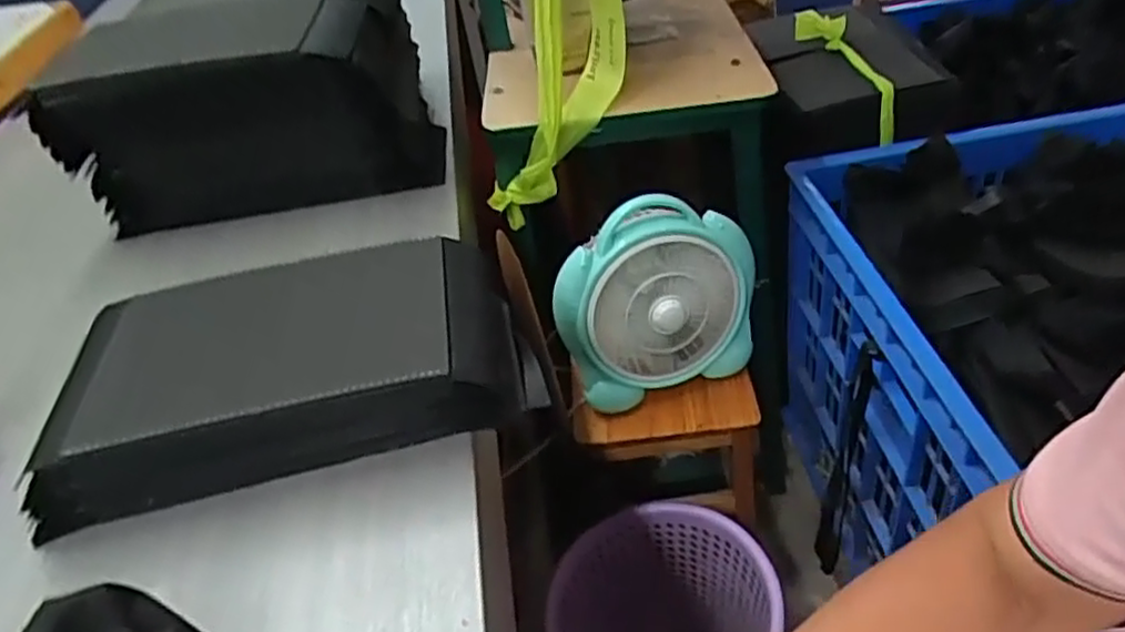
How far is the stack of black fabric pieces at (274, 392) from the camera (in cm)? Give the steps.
Endpoints: (33, 453), (513, 329)
True size ~ 33.6 cm
Size in pixels = sqrt((513 - 33)**2 + (453 - 329)**2) = 496 px
Focal length ~ 760 px
Depth = focal length * true size / size in pixels = 760 * 33.6 / 496 = 51.5 cm
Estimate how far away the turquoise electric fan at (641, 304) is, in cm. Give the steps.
Endpoints: (639, 195), (639, 405)
True size ~ 24.4 cm
Size in pixels = 405 - 195 = 210 px
Depth = focal length * true size / size in pixels = 760 * 24.4 / 210 = 88.3 cm
